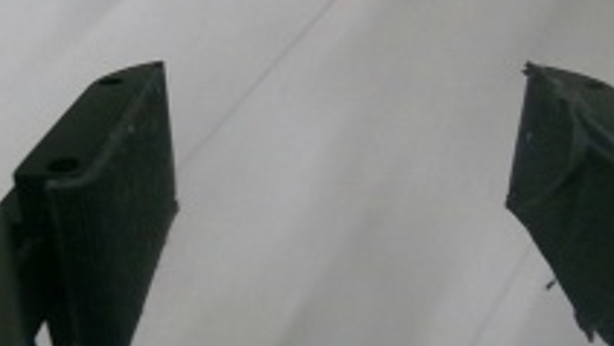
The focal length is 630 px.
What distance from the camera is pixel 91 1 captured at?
0.215 meters

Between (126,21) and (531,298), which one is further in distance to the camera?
(126,21)

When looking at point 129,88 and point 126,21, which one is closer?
point 129,88

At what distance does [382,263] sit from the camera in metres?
0.163

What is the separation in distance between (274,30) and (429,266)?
3.59 inches

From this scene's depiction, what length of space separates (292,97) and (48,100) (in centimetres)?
7.7

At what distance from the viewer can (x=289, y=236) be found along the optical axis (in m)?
0.169

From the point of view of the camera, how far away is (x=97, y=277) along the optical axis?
0.272 feet

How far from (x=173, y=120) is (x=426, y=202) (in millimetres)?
79

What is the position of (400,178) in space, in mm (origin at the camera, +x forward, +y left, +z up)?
(174, -26, -2)

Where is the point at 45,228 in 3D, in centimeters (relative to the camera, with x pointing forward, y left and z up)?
(8.0, 3.3, -0.7)

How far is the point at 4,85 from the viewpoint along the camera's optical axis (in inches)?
7.89

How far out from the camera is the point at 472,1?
8.02 inches

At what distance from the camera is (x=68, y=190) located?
0.251 ft

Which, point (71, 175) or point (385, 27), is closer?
point (71, 175)

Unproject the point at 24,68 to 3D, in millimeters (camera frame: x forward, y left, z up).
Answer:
(203, 92, 34)

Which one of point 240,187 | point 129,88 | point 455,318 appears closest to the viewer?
point 129,88

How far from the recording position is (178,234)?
0.172m

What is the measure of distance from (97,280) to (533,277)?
11.4 cm

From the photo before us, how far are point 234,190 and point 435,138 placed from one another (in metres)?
0.059

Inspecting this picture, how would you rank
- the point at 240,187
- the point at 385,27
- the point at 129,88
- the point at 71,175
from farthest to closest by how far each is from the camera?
the point at 385,27
the point at 240,187
the point at 129,88
the point at 71,175

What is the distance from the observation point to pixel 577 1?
201 mm

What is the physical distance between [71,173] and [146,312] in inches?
3.56
